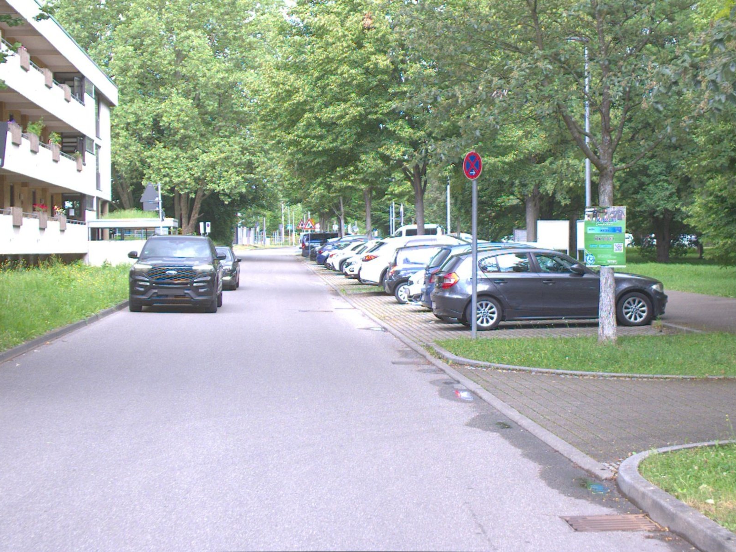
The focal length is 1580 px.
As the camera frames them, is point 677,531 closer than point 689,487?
Yes

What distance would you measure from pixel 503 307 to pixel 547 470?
52.7 feet

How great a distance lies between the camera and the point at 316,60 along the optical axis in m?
48.2

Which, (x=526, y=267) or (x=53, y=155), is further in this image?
(x=53, y=155)

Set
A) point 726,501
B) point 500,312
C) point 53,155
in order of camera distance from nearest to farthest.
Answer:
point 726,501, point 500,312, point 53,155

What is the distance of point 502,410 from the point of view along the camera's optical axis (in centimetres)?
1536

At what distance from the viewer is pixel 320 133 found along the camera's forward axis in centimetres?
4625

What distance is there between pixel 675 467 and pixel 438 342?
571 inches

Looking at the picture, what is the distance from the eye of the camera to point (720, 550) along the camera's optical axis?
26.2 ft

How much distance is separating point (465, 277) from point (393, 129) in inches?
835

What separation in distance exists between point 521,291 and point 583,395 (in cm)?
1066

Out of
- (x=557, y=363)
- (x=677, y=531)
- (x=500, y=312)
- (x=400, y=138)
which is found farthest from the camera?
(x=400, y=138)

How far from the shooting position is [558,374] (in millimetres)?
19015

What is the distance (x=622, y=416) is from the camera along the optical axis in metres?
14.8

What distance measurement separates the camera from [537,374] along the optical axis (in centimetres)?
1916

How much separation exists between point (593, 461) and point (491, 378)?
7109mm

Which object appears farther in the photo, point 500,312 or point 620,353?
point 500,312

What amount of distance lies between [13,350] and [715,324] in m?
12.0

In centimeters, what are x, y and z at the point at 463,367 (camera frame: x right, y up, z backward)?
(123, -116, -2022)

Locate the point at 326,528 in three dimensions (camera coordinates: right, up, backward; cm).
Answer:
(-23, -141, -883)

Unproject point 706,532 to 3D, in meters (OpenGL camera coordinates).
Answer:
(1.77, -1.33, -8.28)

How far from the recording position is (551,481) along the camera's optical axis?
1079cm

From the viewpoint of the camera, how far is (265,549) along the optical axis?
26.8 ft
